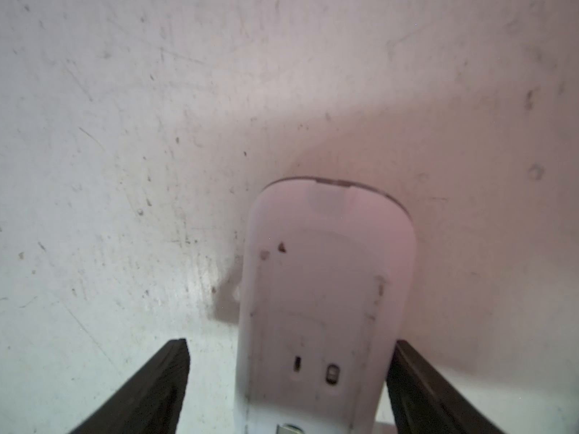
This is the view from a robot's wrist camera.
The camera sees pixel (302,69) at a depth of 83 mm.
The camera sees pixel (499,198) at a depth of 82 mm.
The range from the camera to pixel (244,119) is 90 mm.
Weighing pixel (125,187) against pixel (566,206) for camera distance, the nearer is pixel (566,206).
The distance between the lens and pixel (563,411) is 95 mm.
